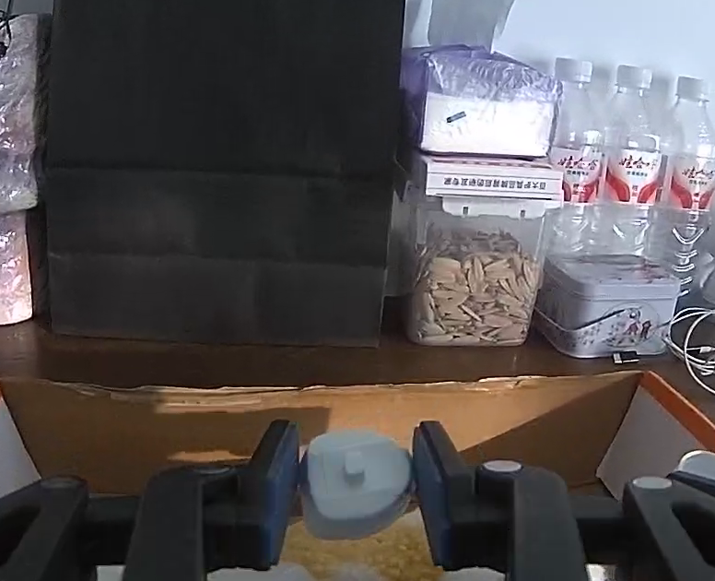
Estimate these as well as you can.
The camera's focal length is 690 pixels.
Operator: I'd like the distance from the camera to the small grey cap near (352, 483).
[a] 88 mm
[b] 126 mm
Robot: b
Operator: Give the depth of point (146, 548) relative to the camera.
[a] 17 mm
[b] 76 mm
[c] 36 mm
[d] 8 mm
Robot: b
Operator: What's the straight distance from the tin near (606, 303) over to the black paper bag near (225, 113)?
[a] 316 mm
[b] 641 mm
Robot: a
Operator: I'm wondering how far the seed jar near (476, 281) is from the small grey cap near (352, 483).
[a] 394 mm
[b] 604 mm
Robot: a
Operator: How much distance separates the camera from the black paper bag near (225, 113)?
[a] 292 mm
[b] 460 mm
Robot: b
